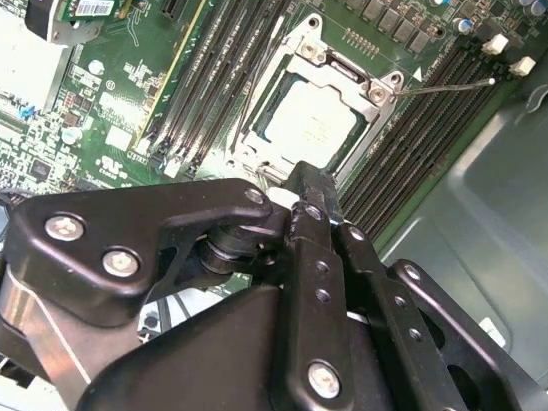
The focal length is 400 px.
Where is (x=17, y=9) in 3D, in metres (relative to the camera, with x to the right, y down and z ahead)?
(-0.138, -0.106, 0.214)

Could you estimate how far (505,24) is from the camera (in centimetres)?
21.4

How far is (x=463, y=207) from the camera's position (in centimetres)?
22.5

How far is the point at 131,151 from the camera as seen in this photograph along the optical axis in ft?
0.823

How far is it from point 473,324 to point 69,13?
0.180 meters

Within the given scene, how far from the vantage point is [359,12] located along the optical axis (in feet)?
0.699

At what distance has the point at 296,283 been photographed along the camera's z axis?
0.273ft

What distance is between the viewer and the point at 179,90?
229mm

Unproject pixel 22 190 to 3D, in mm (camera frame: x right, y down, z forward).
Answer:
(-166, -10, 263)

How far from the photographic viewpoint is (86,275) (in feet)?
0.214

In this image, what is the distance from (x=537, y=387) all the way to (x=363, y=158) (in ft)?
0.570

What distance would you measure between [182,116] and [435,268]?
0.170 metres

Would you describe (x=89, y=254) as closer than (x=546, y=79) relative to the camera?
Yes

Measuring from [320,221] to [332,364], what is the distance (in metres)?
0.060

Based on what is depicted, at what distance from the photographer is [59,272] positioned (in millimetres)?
66

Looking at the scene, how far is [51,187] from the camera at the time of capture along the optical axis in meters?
0.263

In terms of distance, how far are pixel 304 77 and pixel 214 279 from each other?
5.97 inches

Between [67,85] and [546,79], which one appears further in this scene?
[67,85]

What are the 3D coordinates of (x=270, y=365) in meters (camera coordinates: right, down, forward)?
(-0.001, 0.028, 0.069)

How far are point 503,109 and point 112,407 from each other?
0.255 m

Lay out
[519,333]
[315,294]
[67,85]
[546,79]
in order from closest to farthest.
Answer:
[315,294] < [519,333] < [546,79] < [67,85]

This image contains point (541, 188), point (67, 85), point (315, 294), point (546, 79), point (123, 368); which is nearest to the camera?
point (123, 368)

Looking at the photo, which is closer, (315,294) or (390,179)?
(315,294)
